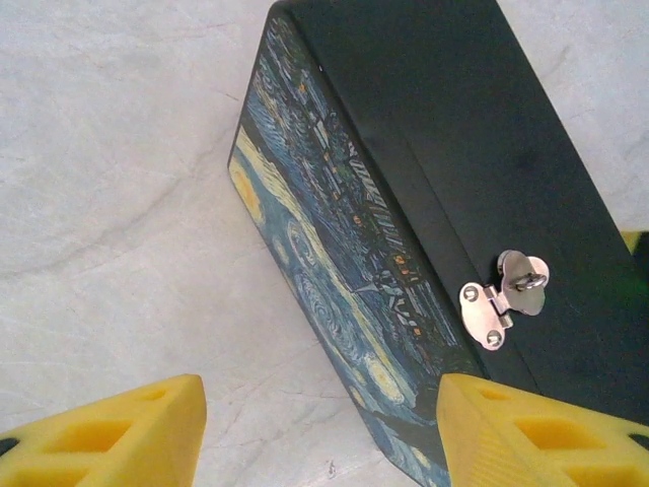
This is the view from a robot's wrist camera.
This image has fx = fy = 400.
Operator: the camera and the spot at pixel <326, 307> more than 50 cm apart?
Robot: no
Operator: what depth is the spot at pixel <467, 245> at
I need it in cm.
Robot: roughly 13.1 cm
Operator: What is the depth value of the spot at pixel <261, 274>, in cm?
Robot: roughly 28.7 cm
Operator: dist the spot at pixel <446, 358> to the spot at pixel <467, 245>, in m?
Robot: roughly 0.042 m
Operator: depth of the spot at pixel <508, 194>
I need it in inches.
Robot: roughly 5.5 in
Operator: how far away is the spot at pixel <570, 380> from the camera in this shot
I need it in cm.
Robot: roughly 13.5 cm
